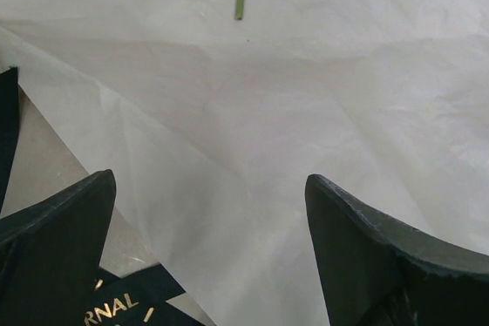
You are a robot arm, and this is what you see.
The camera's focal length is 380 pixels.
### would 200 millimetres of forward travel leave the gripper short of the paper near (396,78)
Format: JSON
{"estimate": false}

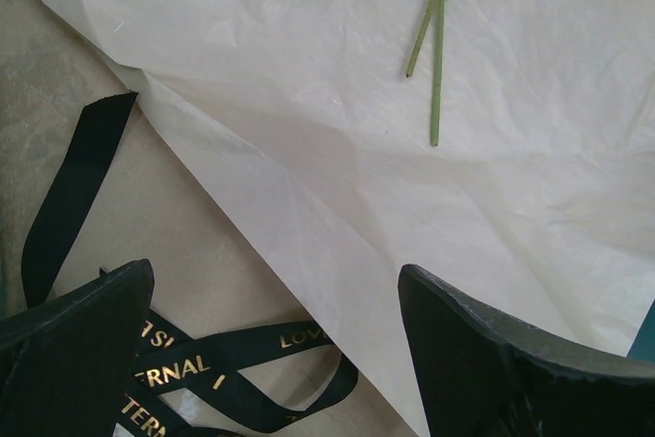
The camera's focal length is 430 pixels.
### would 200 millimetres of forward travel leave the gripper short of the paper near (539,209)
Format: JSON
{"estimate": false}

